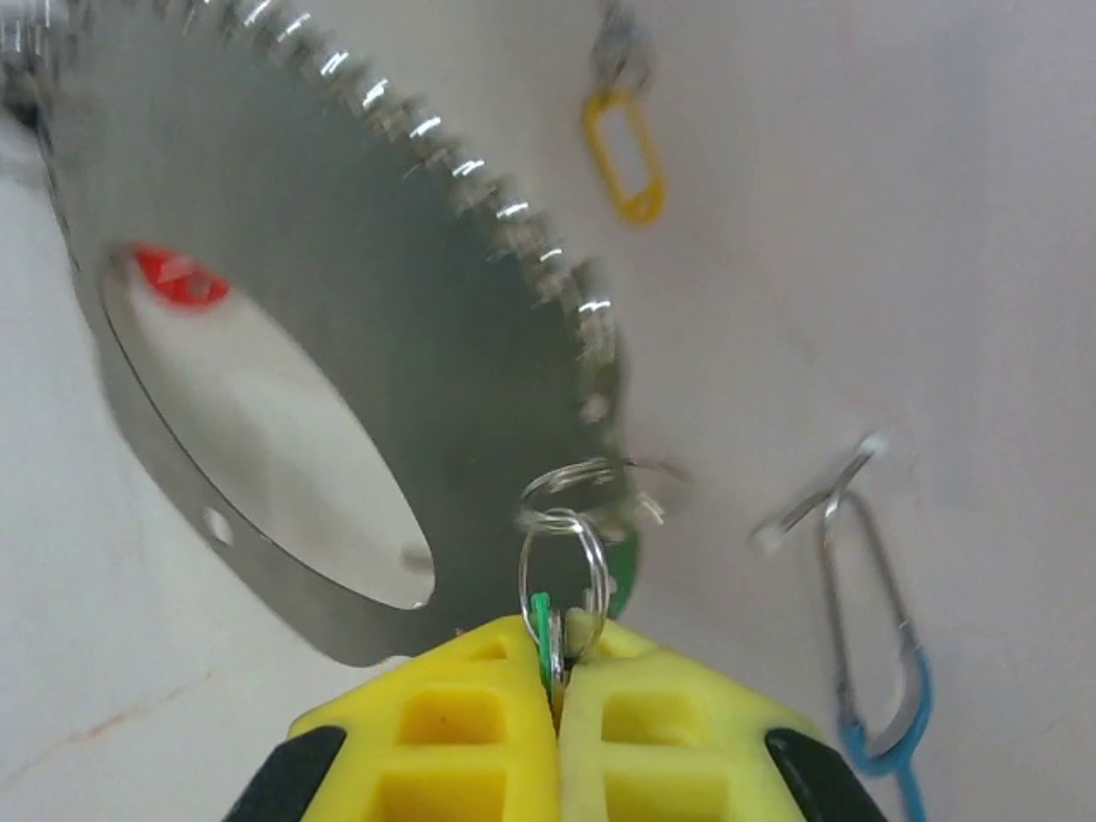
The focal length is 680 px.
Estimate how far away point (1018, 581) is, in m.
0.40
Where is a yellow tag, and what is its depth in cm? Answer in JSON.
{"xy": [613, 124], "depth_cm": 23.5}
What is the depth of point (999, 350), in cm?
36.6
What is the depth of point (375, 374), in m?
0.12
